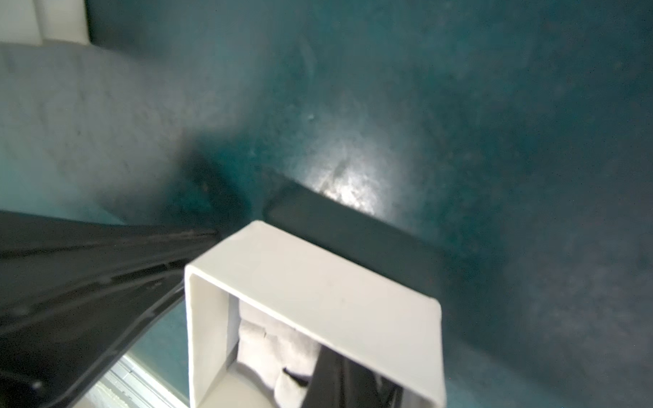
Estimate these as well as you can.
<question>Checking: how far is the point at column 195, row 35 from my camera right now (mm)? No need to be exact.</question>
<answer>85 mm</answer>
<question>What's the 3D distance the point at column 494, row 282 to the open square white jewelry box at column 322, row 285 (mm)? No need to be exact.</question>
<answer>52 mm</answer>
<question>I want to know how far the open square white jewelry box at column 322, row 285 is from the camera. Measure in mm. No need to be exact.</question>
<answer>77 mm</answer>
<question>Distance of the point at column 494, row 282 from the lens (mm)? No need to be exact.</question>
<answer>70 mm</answer>
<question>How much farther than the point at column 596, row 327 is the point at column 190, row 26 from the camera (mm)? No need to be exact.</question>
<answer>21 mm</answer>
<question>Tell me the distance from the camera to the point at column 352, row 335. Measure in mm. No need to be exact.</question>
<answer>65 mm</answer>
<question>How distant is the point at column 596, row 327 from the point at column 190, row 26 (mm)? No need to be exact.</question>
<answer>151 mm</answer>
